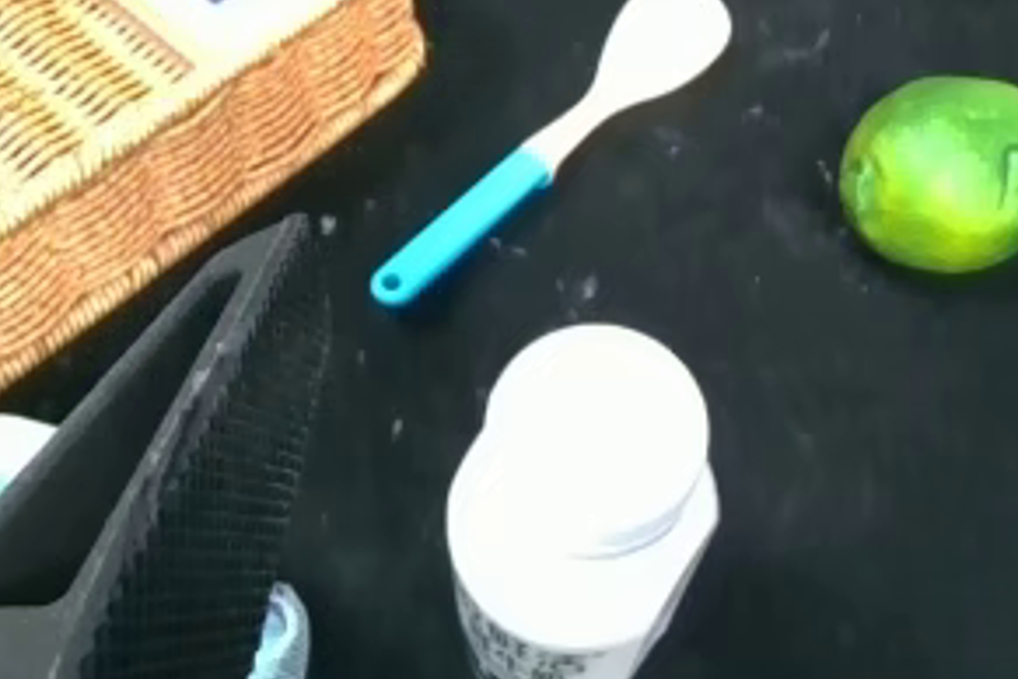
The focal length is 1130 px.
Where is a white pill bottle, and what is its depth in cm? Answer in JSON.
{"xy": [582, 505], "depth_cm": 19.7}
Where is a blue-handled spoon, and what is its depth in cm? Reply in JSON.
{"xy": [676, 22], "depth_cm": 43.8}
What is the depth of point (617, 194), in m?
0.40
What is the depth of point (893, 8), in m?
0.47
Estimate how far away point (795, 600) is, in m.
0.34
